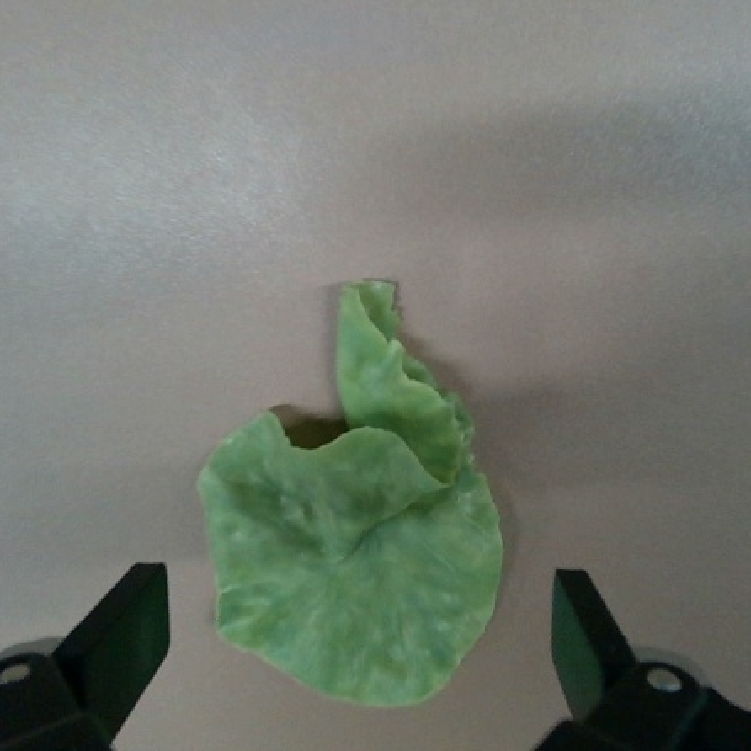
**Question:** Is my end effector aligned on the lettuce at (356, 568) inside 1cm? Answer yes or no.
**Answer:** no

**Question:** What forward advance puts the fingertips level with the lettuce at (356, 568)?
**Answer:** Looks like 64mm.

